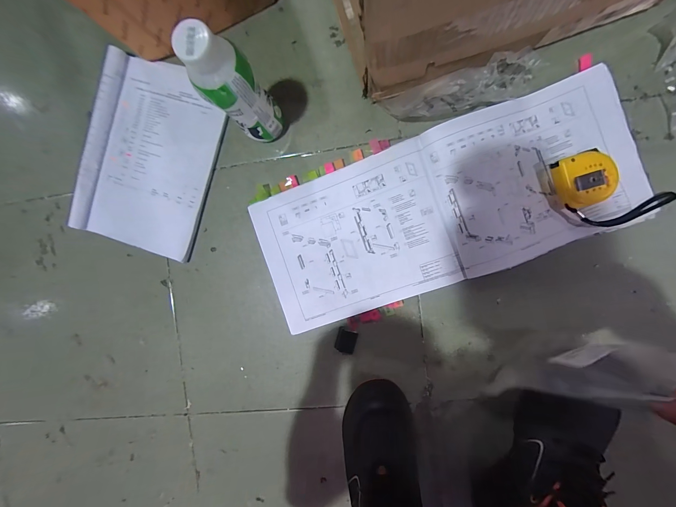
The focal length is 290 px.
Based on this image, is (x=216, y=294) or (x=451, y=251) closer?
(x=451, y=251)

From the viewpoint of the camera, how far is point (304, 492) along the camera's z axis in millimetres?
465

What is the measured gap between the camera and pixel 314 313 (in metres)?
0.447

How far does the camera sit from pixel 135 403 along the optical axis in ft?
1.657

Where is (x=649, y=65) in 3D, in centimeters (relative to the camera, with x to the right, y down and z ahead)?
(40.5, -24.5, 38.2)

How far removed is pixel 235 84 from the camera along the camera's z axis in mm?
313

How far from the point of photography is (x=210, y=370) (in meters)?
0.489

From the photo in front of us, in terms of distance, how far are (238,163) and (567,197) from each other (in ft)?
1.562

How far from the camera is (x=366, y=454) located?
0.401 metres

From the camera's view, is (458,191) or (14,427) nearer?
(458,191)

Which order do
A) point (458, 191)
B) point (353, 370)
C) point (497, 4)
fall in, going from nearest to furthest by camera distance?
1. point (497, 4)
2. point (458, 191)
3. point (353, 370)

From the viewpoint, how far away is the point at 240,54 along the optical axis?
311mm

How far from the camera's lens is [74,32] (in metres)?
0.472

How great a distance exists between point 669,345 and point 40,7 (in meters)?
1.057

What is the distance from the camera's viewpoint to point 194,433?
490 millimetres

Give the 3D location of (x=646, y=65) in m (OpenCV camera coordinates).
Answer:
(0.402, -0.246, 0.383)

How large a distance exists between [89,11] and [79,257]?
37.3 centimetres

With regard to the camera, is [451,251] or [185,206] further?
[185,206]

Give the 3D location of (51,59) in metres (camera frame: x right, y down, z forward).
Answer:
(-0.474, -0.320, 0.486)

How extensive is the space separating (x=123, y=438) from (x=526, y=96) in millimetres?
829

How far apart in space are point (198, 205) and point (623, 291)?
63.9 cm

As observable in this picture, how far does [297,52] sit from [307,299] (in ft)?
1.236

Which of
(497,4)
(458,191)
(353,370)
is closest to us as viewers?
(497,4)
